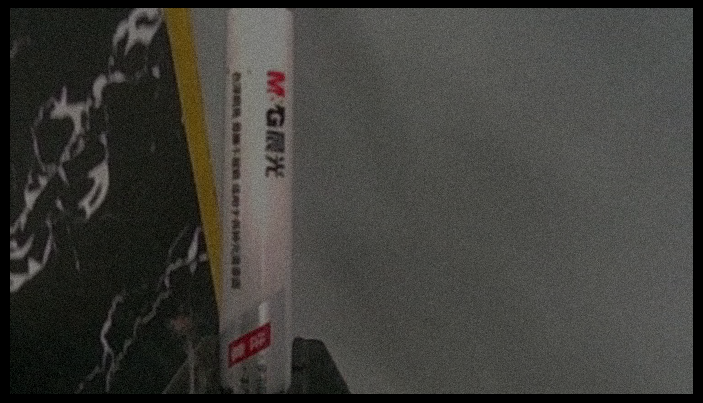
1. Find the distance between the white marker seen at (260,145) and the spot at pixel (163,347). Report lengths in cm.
I get 24.9 cm.
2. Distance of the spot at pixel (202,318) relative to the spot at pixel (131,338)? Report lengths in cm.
They're about 3.6 cm apart.
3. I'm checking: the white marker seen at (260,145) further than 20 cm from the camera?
No
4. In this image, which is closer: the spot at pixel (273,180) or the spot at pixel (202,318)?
The spot at pixel (273,180) is the nearer one.
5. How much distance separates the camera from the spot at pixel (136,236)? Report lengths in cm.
Somewhere near 34.4 cm.
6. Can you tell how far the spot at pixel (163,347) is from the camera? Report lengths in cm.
Somewhere near 33.8 cm.
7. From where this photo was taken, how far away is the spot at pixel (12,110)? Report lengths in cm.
It's 36.3 cm away.
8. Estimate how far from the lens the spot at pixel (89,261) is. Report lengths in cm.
Its depth is about 34.9 cm.
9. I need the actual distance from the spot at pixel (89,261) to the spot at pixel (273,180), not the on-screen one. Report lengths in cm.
Just about 26.3 cm.
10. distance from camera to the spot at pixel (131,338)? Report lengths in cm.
Close to 34.2 cm.
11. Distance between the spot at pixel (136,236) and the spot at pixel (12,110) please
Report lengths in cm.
About 8.7 cm apart.
